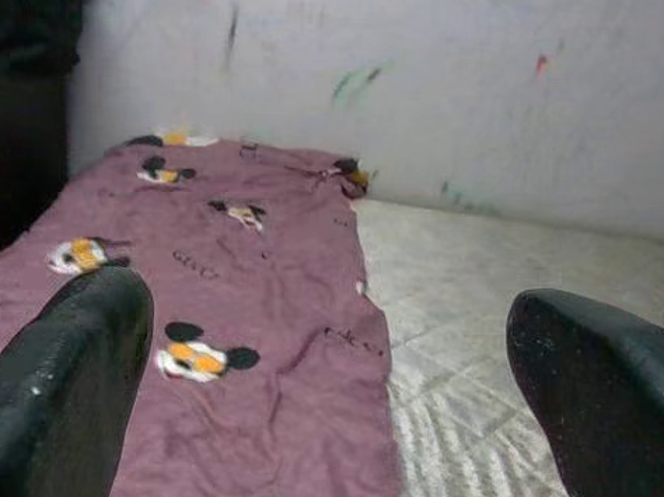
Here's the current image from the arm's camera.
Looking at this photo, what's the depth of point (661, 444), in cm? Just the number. 6.5
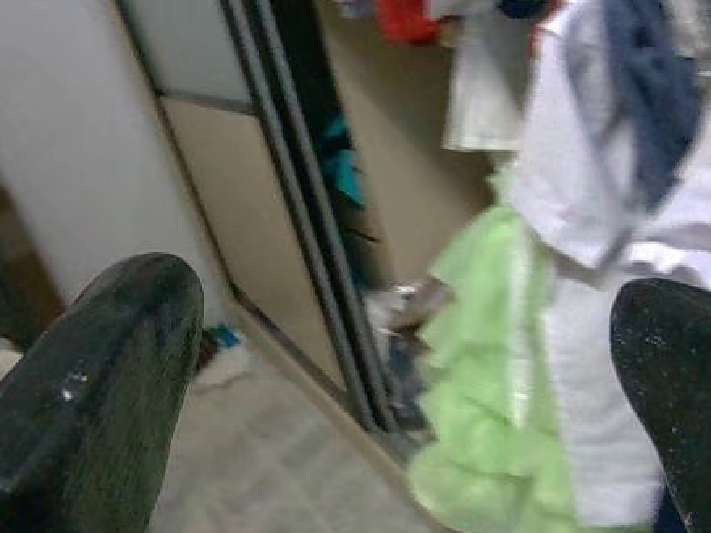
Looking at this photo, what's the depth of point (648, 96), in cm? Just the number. 50.2
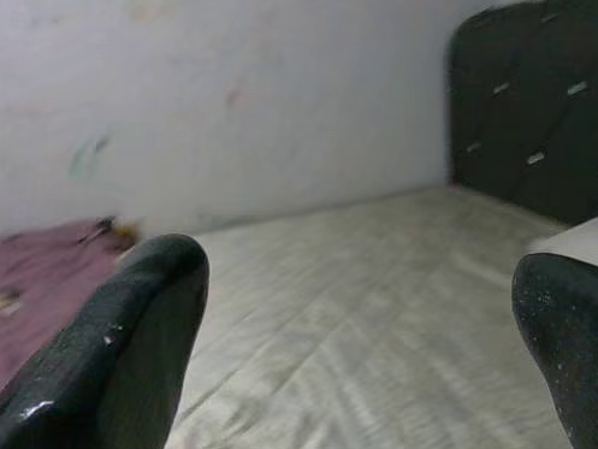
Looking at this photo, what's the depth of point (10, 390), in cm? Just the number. 6.1
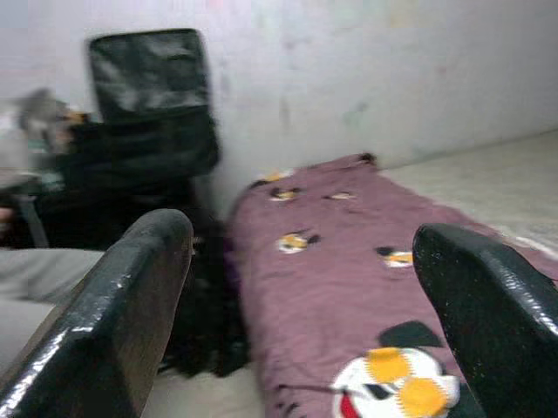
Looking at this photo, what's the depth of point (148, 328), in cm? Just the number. 7.2
